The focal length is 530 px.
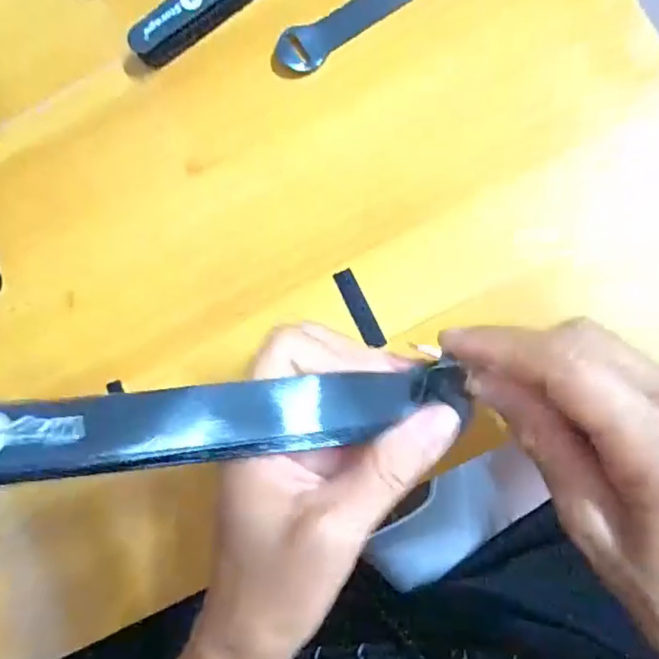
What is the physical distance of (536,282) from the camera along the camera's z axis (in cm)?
28.7

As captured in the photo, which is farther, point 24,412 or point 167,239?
point 167,239

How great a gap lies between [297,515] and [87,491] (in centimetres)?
61.4

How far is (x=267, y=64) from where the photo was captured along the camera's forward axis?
1.009 feet

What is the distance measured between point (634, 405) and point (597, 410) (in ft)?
0.034

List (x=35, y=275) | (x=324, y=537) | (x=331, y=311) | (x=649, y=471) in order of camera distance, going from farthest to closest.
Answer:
1. (x=35, y=275)
2. (x=331, y=311)
3. (x=324, y=537)
4. (x=649, y=471)

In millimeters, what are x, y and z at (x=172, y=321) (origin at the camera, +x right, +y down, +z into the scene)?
(-90, -5, 312)

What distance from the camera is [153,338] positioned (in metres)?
0.313

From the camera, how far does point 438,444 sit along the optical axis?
0.192 m

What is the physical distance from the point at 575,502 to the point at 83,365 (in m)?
0.264

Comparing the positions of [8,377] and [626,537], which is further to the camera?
[8,377]

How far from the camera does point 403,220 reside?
29.6 centimetres

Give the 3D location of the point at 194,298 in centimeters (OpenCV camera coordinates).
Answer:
(-7.8, -1.8, 31.4)

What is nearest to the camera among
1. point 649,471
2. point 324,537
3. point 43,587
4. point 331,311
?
point 649,471

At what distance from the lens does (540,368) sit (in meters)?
0.164

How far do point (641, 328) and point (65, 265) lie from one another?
1.104ft

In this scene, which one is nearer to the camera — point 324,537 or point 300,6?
point 324,537

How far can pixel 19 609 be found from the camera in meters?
0.651

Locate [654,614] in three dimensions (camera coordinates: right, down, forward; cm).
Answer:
(10.1, 8.9, 16.4)

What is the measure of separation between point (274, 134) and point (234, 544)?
0.728ft

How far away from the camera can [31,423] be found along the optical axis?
0.512 ft

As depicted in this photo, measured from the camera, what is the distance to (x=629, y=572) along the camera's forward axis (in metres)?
0.164

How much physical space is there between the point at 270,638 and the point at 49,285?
239 mm
